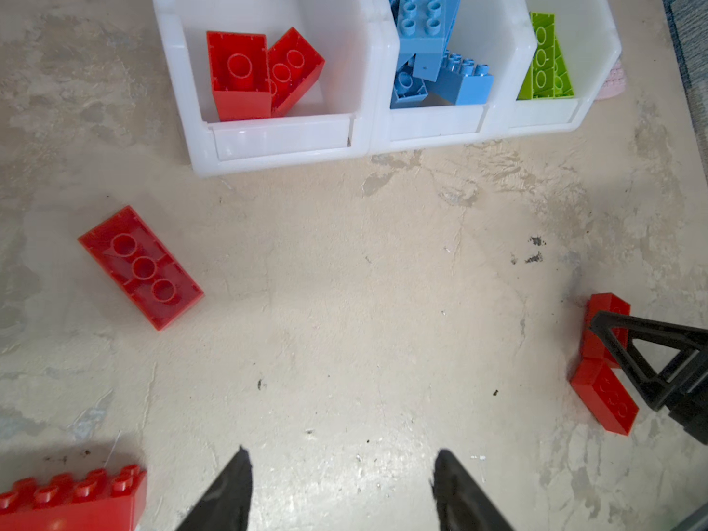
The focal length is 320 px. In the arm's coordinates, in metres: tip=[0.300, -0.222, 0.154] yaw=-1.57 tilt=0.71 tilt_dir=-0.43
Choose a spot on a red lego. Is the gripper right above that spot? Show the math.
Red lego: at (124, 245)
Spot straight below the gripper: (270, 393)
Gap right in the image ~ -0.089 m
Gap up in the image ~ 0.085 m
Image right, in the arm's axes = (cos(yaw), sin(yaw)) = (cos(-1.57), sin(-1.57)) = (0.001, -1.000)
Image up, in the arm's axes = (-sin(yaw), cos(yaw)) = (1.000, 0.001)
Move = gap right * image right + gap up * image up = -0.089 * (0.001, -1.000) + 0.085 * (1.000, 0.001) = (0.085, 0.089) m
Target = tip + move = (0.300, -0.222) + (0.085, 0.089) = (0.385, -0.133) m
Distance to move = sqrt(0.085**2 + 0.089**2) = 0.123 m
Lined up (within 0.02 m)? 0.123 >= 0.02, so no
